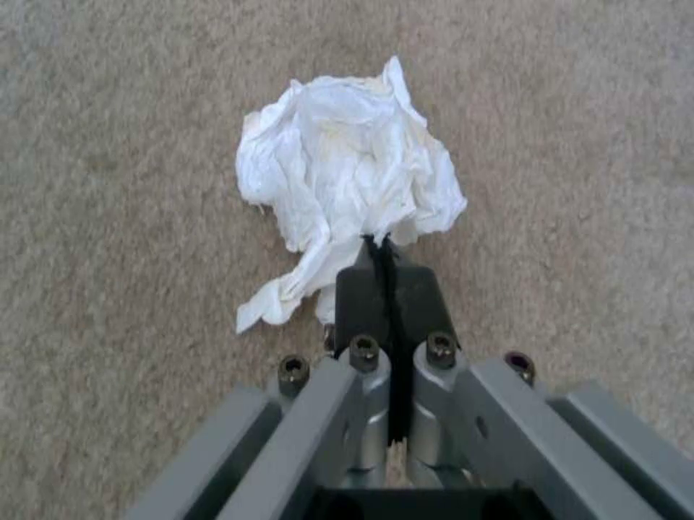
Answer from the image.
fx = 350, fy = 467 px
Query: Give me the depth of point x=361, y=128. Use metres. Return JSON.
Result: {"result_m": 0.151}
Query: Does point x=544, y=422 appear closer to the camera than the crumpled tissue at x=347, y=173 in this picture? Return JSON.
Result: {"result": true}
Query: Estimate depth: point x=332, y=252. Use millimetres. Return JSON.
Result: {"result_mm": 144}
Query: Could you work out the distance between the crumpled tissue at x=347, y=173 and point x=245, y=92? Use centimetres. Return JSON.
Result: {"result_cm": 7.4}
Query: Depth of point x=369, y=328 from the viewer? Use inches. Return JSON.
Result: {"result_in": 3.9}
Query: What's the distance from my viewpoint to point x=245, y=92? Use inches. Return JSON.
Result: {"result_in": 7.2}
